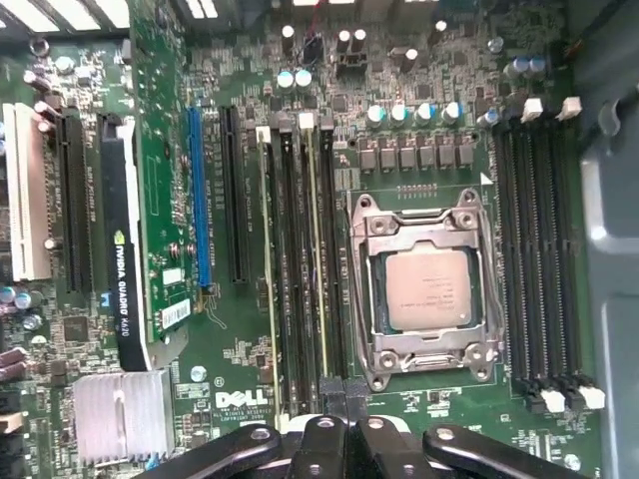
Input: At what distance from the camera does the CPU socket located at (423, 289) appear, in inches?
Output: 8.0
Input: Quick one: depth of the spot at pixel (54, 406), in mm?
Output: 202
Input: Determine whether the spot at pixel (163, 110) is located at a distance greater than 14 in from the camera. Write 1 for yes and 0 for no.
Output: 0
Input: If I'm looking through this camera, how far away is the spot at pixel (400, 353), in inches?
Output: 8.0
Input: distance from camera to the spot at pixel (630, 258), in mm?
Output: 188
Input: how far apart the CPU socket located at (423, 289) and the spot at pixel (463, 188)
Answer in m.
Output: 0.059
